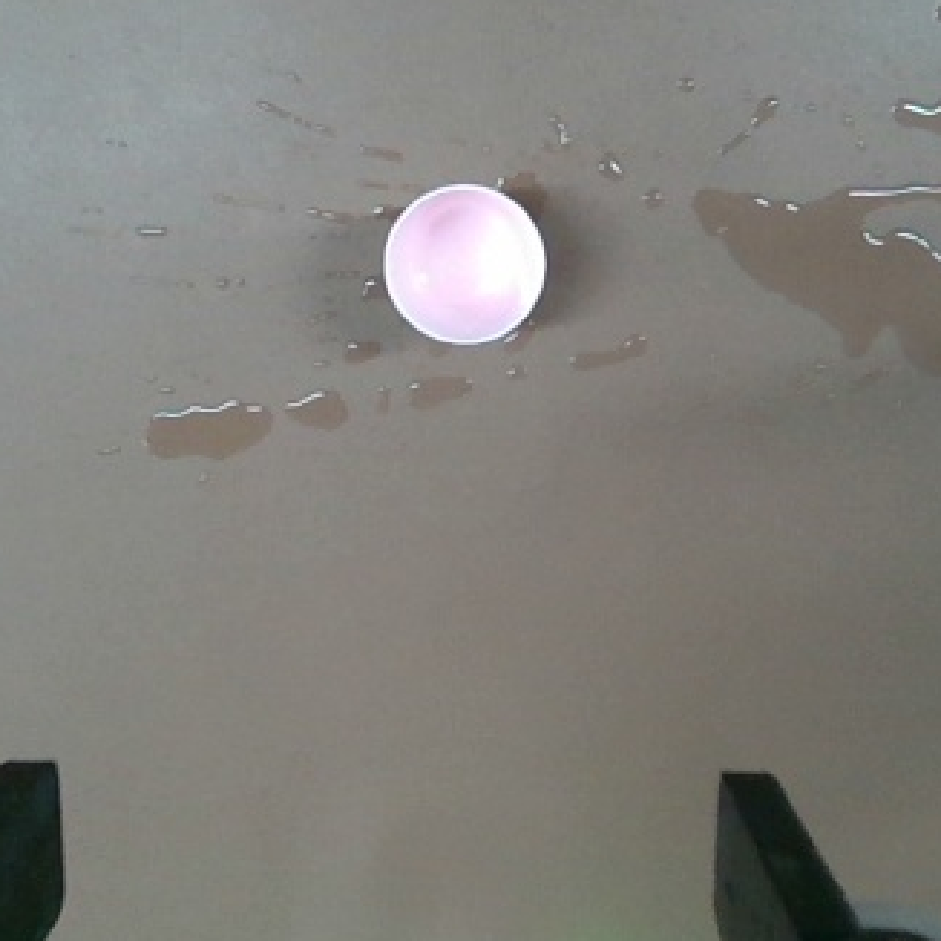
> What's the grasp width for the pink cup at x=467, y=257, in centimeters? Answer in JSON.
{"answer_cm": 8.0}
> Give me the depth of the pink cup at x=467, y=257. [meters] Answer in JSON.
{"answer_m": 0.580}
